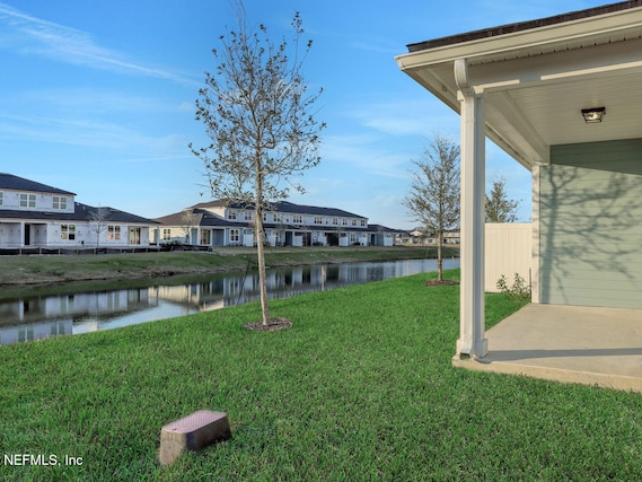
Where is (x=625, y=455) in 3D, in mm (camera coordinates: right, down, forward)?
(1973, 1389, 2772)

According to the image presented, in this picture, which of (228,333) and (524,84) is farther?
(228,333)

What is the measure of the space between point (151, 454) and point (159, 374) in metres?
1.83

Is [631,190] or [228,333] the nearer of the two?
[228,333]

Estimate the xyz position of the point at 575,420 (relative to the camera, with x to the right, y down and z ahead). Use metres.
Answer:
(1.97, 1.39, 3.31)

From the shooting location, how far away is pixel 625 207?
26.5 feet

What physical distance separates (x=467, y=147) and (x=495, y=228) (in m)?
8.17

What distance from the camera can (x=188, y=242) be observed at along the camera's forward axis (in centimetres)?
4441

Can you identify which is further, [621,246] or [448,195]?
[448,195]

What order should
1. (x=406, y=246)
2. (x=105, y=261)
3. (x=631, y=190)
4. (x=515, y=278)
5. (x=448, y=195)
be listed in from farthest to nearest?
(x=406, y=246) → (x=105, y=261) → (x=448, y=195) → (x=515, y=278) → (x=631, y=190)

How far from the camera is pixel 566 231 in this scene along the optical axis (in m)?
8.52

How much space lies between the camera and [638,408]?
138 inches

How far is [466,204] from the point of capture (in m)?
4.54

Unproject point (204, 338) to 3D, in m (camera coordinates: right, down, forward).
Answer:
(-1.75, 1.46, 6.40)

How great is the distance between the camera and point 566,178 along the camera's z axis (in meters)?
8.57

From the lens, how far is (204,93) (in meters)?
7.77

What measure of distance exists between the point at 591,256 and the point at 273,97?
6.84 meters

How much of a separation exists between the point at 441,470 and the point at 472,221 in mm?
2646

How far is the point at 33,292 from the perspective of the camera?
18.0 metres

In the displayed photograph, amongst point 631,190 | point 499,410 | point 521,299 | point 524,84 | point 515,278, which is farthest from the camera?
point 515,278

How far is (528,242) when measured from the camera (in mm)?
11453

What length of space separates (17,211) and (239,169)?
3079cm

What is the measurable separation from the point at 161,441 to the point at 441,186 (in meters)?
14.7
